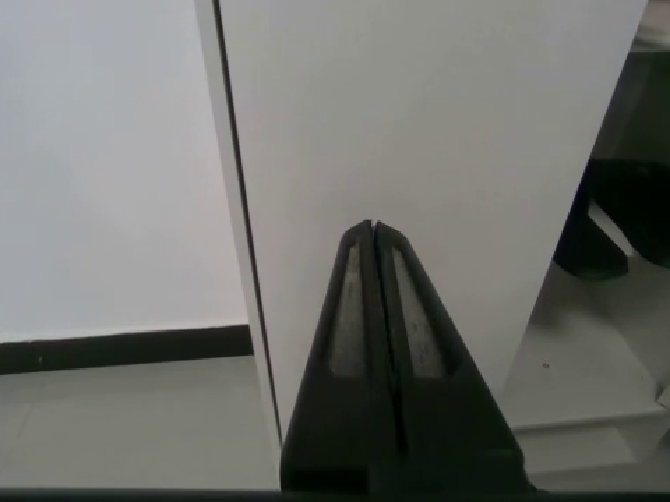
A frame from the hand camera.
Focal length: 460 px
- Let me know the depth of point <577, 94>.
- 10.3 in
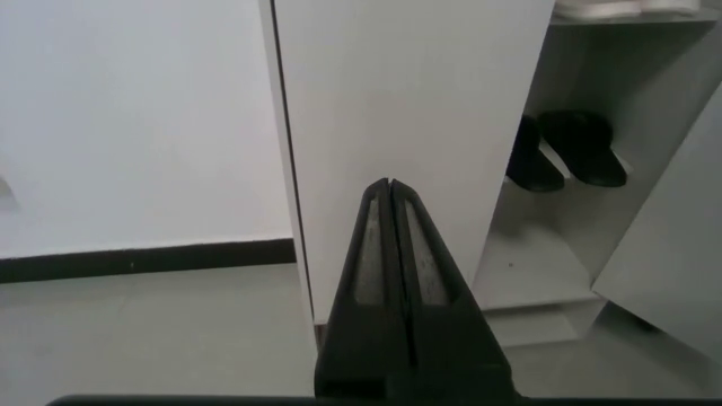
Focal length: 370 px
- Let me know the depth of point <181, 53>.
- 20.6 in
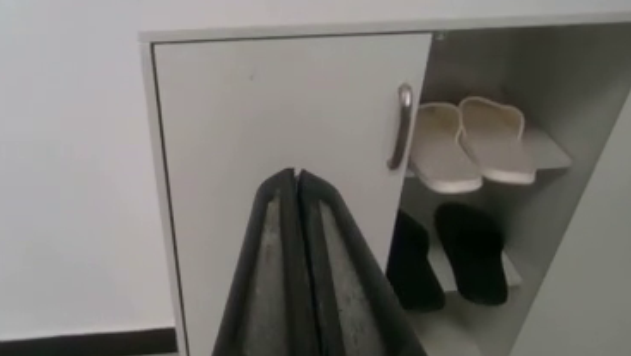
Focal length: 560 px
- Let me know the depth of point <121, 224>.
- 32.9 in
